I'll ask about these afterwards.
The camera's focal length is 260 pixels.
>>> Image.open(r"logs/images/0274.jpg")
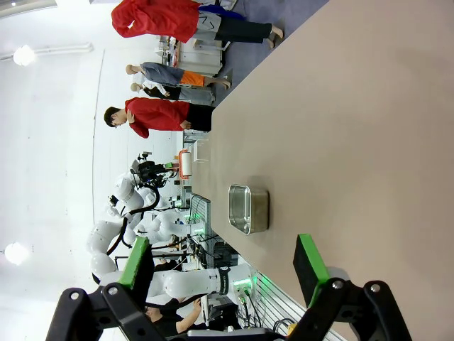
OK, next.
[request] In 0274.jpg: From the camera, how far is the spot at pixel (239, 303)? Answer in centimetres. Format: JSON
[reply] {"result_cm": 107.2}
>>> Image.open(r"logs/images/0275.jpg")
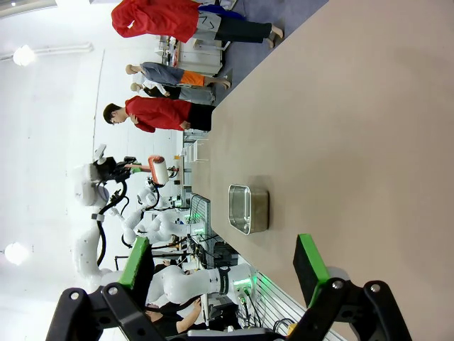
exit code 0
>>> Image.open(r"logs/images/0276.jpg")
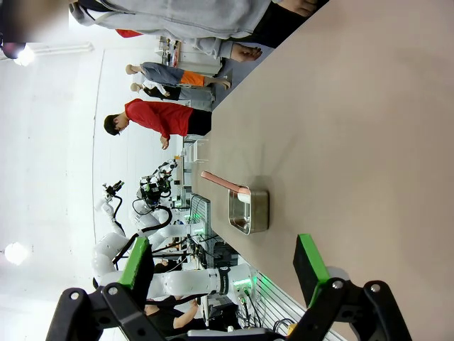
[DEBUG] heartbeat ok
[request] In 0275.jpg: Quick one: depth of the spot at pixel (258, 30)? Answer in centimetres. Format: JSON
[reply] {"result_cm": 226.6}
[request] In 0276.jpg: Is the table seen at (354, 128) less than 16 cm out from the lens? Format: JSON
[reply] {"result": false}
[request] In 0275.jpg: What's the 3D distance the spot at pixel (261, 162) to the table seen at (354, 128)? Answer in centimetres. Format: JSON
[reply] {"result_cm": 35.3}
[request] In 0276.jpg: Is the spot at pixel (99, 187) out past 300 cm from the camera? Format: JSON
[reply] {"result": true}
